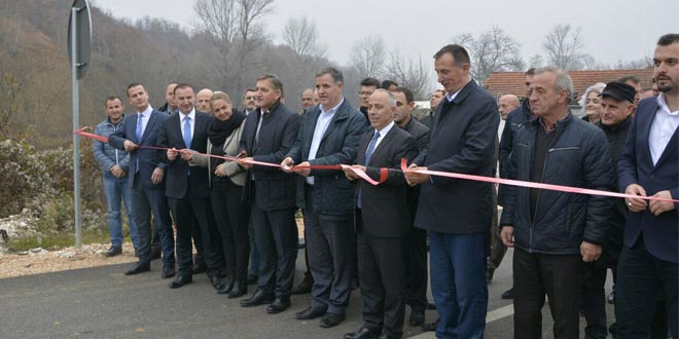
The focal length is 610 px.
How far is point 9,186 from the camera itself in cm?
1145

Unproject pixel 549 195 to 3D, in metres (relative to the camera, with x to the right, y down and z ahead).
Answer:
(1.44, 0.18, 4.18)

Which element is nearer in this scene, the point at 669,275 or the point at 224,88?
the point at 669,275

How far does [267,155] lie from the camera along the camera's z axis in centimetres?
625

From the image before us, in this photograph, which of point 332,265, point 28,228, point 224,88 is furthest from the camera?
point 224,88

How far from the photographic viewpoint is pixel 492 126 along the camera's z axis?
15.4 ft

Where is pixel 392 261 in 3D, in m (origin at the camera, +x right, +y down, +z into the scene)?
(0.45, 0.78, 5.21)

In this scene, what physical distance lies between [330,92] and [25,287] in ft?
13.8

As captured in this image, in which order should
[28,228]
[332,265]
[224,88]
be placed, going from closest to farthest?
1. [332,265]
2. [28,228]
3. [224,88]

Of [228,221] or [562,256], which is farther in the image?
[228,221]

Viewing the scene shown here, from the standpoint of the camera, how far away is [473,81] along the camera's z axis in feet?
16.0

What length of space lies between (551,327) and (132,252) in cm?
581

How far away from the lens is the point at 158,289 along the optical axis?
274 inches

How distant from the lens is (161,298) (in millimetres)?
6609

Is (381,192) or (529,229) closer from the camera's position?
(529,229)

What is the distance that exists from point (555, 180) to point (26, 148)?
10678 millimetres

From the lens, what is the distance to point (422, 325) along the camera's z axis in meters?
5.67

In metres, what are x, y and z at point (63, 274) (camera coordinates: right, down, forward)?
(-3.36, 1.28, 7.46)

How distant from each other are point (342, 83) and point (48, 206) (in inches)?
299

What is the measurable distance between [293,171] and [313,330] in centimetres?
148

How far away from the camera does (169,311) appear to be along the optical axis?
614 centimetres

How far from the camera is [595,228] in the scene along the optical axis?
160 inches

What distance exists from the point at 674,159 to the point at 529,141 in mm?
947
